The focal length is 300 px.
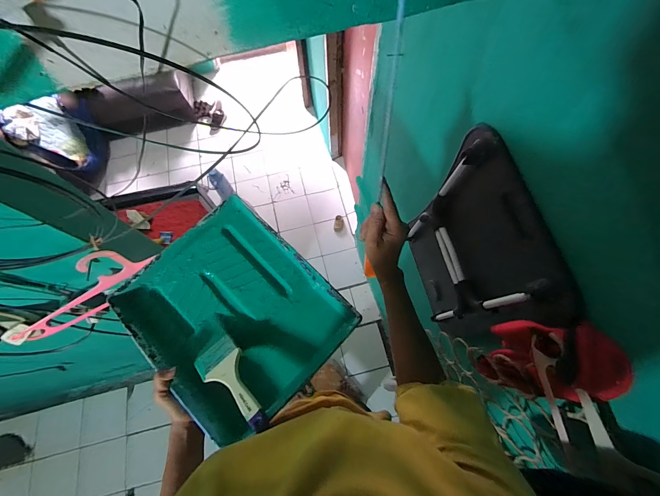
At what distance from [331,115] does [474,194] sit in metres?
2.041

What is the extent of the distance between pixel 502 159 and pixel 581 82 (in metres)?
0.163

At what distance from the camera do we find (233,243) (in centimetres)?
58.0

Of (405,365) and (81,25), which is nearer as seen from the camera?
(81,25)

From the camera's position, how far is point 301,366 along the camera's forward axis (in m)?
0.515

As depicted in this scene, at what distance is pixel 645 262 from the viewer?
1.208 feet

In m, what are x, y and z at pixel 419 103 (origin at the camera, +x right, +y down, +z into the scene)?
(0.256, -0.413, 0.847)

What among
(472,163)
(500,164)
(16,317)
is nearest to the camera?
(500,164)

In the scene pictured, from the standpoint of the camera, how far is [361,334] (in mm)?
2139

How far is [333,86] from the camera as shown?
6.799 ft

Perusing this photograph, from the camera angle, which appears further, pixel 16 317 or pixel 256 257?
pixel 16 317

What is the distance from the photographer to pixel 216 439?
1.446ft

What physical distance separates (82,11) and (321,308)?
18.41 inches

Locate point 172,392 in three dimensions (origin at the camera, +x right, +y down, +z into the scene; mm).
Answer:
(-243, 222, 455)

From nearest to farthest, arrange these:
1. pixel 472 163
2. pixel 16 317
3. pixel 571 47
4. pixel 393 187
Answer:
pixel 571 47 < pixel 472 163 < pixel 16 317 < pixel 393 187

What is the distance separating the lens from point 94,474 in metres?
1.928

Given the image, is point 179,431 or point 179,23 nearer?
point 179,23

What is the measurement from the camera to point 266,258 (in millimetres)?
575

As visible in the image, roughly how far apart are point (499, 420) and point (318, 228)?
194.2 cm

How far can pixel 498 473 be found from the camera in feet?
0.795

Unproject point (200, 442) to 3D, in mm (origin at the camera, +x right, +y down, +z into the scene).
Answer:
(-210, 315, 480)

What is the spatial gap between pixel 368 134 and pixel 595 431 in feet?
4.110

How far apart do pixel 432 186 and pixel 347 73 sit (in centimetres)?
134.7
